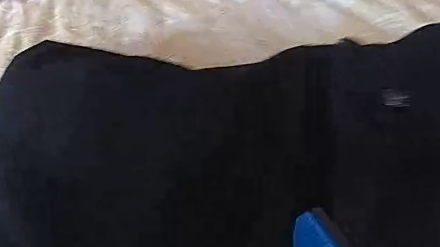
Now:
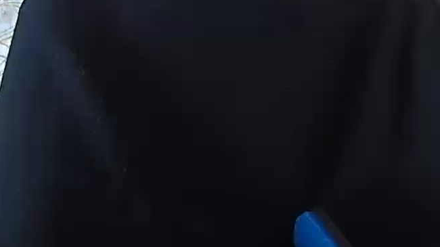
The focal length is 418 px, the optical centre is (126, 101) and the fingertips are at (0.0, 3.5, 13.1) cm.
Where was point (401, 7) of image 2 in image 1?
[304, 77]
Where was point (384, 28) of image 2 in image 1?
[288, 101]
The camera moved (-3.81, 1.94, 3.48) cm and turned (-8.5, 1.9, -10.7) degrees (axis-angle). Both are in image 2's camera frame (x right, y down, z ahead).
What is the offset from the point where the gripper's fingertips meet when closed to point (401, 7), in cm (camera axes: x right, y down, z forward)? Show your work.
In image 1: (304, 77)
Lens distortion: too large to triangulate
Estimated depth ≈ 15.8 cm
Right of the camera ≈ 12.7 cm
Down from the camera ≈ -4.3 cm
Offset = (right, down, depth) − fingertips = (12.7, -4.3, 15.8) − (0.0, 3.5, 13.1) = (12.7, -7.8, 2.7) cm
Between the fingers? no
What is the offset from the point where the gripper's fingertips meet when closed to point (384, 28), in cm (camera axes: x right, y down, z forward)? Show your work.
In image 1: (288, 101)
Lens distortion: too large to triangulate
Estimated depth ≈ 14.9 cm
Right of the camera ≈ 10.8 cm
Down from the camera ≈ -3.1 cm
Offset = (right, down, depth) − fingertips = (10.8, -3.1, 14.9) − (0.0, 3.5, 13.1) = (10.8, -6.6, 1.8) cm
Between the fingers? no
